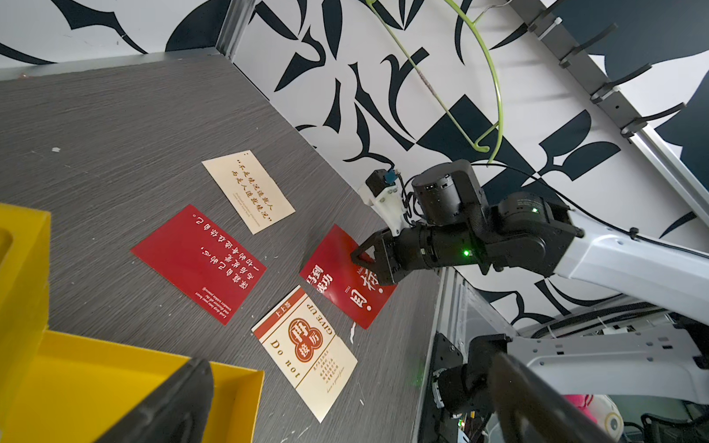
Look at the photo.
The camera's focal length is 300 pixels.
Give me the range from the camera to the surface at (157, 410). No need to be exact.
8 centimeters

Depth estimate for the surface at (286, 290), please. No need to be exact.
46 centimeters

Straight-line distance, the surface at (359, 339) to the surface at (694, 216)? No need to be exact.
65 centimeters

Is the surface at (359, 339) in excess of 20 centimeters from the lens? (Y/N)
Y

Is it the case that the surface at (138, 342) lies farther from the camera than the surface at (443, 80)? (Y/N)
N

Check whether the surface at (0, 285) lies at a greater depth than the surface at (694, 216). (Y/N)
N

